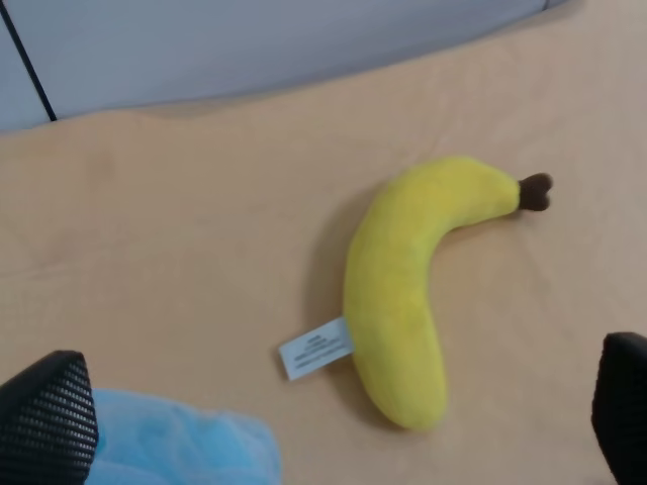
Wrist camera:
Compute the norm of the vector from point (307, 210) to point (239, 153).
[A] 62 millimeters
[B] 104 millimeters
[A]
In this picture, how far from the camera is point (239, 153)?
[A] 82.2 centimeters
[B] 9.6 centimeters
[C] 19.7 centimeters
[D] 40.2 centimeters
[D]
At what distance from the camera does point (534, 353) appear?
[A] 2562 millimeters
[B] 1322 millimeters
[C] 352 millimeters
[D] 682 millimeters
[C]
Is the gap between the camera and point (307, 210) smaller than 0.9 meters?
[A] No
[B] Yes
[B]
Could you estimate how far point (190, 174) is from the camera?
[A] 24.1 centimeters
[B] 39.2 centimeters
[B]
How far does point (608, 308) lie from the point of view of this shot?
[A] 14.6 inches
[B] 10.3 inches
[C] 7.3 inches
[A]
